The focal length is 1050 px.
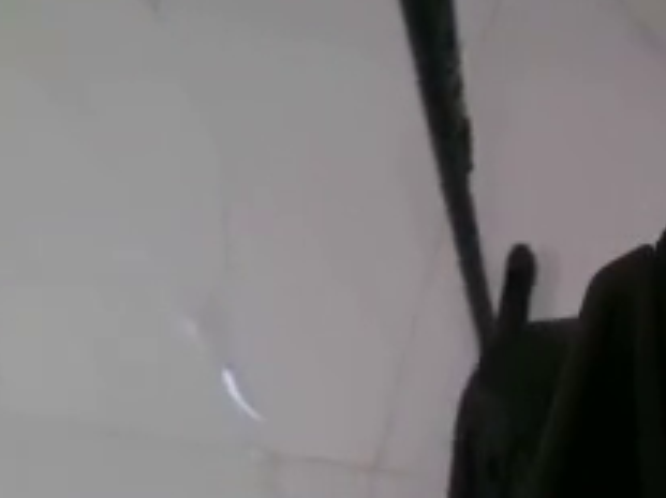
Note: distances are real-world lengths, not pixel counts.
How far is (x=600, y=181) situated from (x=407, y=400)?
39.8cm

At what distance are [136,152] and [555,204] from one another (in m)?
0.576

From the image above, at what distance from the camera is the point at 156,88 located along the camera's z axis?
157.3 cm

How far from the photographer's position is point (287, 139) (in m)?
1.491

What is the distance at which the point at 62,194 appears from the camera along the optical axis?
4.959 feet

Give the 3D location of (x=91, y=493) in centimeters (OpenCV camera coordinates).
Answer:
(-26.8, 28.7, 128.8)

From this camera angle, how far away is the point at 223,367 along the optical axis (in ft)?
4.388

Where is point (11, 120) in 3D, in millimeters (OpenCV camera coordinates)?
(-426, -175, 1588)

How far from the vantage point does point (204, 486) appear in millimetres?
1266

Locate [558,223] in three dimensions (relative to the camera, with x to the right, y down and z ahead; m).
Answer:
(0.300, -0.034, 1.352)

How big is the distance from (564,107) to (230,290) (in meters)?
0.517

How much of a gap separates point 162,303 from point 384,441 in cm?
34.7

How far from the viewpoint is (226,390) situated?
1.322 metres

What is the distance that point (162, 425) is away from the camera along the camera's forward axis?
1.316 meters

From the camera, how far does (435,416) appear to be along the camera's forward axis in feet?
4.110

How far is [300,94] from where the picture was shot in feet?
5.003
